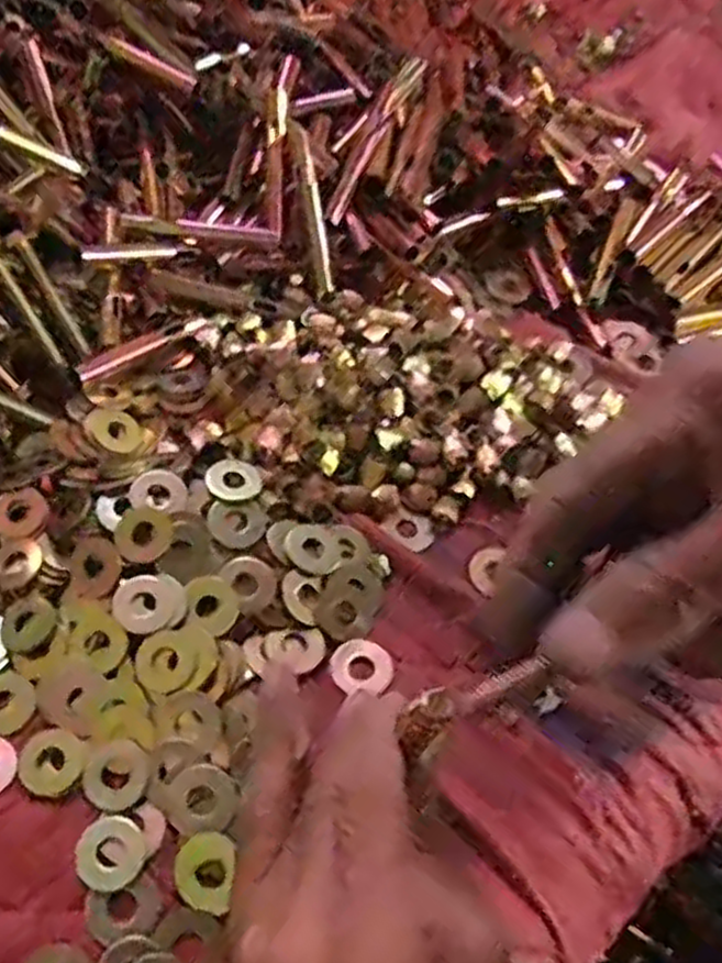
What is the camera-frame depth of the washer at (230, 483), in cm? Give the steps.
Edge pixels: (204, 481), (263, 481)
Real size across the line of sight ≈ 2.6 cm
Size in pixels = 263 − 204 = 59 px
Focal length ≈ 850 px
Depth = focal length × real size ÷ size in pixels = 850 × 2.6 ÷ 59 = 37.5 cm
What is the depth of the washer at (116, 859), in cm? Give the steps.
Edge pixels: (111, 815), (111, 893)
Real size across the line of sight ≈ 2.7 cm
Size in pixels = 893 − 815 = 78 px
Depth = focal length × real size ÷ size in pixels = 850 × 2.7 ÷ 78 = 29.4 cm
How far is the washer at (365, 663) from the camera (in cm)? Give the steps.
Edge pixels: (328, 667), (394, 667)
Real size across the line of sight ≈ 2.7 cm
Size in pixels = 394 − 328 = 66 px
Depth = focal length × real size ÷ size in pixels = 850 × 2.7 ÷ 66 = 34.8 cm
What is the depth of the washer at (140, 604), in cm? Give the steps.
Edge pixels: (111, 607), (176, 607)
Real size across the line of sight ≈ 2.6 cm
Size in pixels = 176 − 111 = 65 px
Depth = focal length × real size ÷ size in pixels = 850 × 2.6 ÷ 65 = 34.0 cm
